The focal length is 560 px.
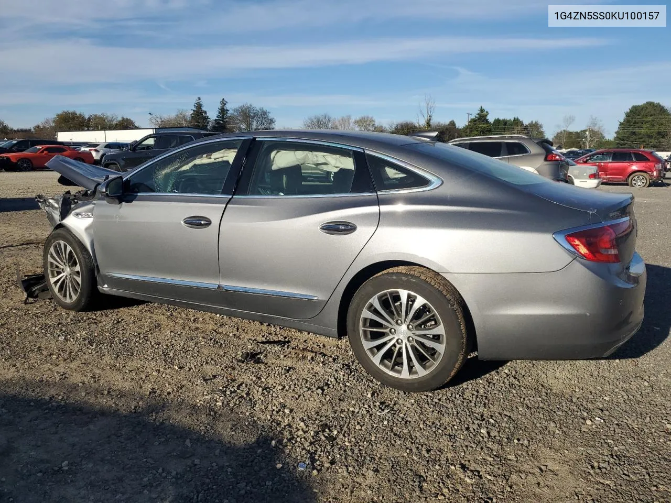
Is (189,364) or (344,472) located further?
(189,364)

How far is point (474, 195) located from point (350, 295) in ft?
3.35

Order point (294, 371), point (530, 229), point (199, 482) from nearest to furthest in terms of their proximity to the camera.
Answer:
1. point (199, 482)
2. point (530, 229)
3. point (294, 371)

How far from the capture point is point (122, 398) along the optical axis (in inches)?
132

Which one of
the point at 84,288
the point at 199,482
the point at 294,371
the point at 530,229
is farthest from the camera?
the point at 84,288

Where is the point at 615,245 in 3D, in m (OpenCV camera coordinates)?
(1.59, -0.03, 3.17)

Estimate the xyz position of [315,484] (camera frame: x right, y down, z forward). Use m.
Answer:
(-0.09, 1.07, 2.56)

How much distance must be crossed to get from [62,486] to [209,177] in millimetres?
2430

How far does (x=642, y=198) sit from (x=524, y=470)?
17.7 m

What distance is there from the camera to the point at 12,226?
973 cm

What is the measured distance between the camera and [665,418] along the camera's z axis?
10.2 feet

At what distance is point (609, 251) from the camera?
3129 millimetres

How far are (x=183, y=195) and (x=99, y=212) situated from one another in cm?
88

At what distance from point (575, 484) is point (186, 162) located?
11.4 feet

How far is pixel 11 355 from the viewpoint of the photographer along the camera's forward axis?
13.1ft

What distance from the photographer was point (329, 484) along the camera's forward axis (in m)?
2.56

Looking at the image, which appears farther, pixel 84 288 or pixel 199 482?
pixel 84 288

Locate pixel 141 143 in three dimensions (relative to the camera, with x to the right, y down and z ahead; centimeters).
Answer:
(-663, -370, 1911)

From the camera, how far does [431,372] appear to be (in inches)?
132

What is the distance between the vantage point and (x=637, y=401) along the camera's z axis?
3334mm

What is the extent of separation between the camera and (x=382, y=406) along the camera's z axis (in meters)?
3.30

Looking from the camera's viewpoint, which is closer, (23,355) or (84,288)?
(23,355)

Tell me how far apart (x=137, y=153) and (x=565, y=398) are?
17.8 meters
